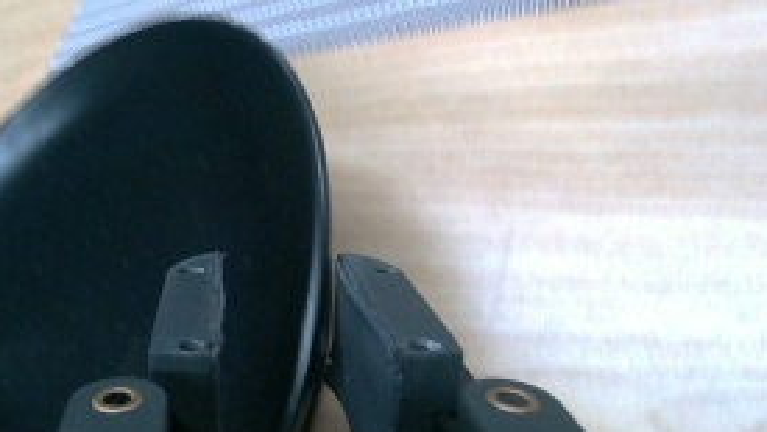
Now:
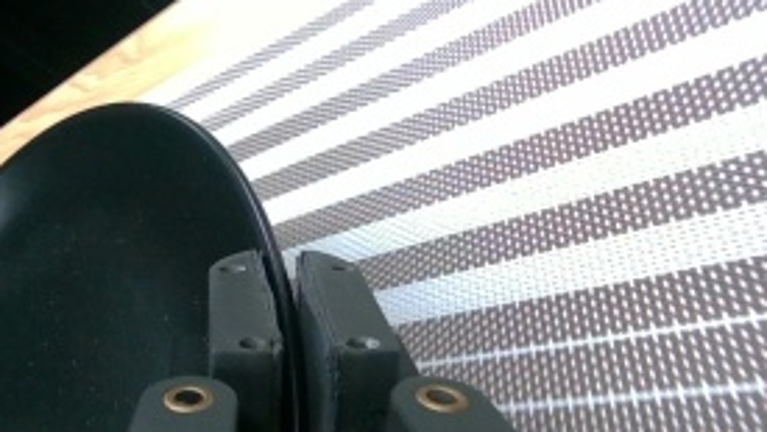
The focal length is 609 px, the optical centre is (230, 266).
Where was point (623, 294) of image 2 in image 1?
out of view
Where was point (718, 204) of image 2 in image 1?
out of view
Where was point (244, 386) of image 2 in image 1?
on the gripper
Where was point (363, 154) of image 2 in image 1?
out of view
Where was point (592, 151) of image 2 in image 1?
out of view
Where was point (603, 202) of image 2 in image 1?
out of view
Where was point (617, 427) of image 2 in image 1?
out of view
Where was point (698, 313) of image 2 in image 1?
out of view
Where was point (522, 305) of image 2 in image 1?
out of view
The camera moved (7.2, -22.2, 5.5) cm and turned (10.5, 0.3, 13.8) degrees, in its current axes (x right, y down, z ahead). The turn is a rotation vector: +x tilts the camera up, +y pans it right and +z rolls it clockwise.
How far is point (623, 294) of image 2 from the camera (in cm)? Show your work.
Match in image 1: out of view, so can't triangulate
Depth by eye: about 13.2 cm
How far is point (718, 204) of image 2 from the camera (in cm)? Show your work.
Match in image 1: out of view, so can't triangulate
Depth by eye: about 12.6 cm
